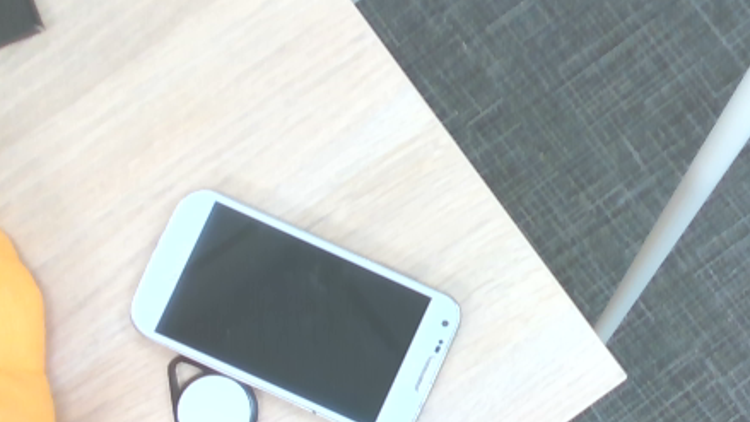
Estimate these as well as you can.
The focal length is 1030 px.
What's the white phone at pixel (298, 318)'s width in cm? Answer in a sentence.
=> The width across the white phone at pixel (298, 318) works out to 6.7 cm.
Along the viewing direction, how far away is the white phone at pixel (298, 318) in cm? Answer in a sentence.
=> The white phone at pixel (298, 318) is at a depth of 43.2 cm.
Actual length of the white phone at pixel (298, 318), please. Give it in cm. Answer in a sentence.
=> The span of the white phone at pixel (298, 318) along its longest direction is 12.9 cm.
Tell me the distance between the camera and the round tag at pixel (216, 410). Give it in cm. Answer in a sentence.
=> The distance from the camera to the round tag at pixel (216, 410) comes out to 43.5 cm.
